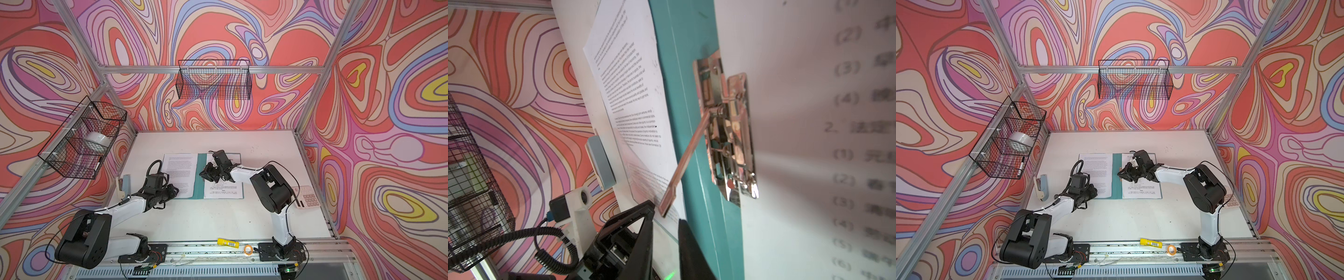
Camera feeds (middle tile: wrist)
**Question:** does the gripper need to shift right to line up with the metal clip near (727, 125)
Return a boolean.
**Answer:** True

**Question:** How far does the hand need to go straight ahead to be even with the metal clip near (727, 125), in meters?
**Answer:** Around 0.026m forward.

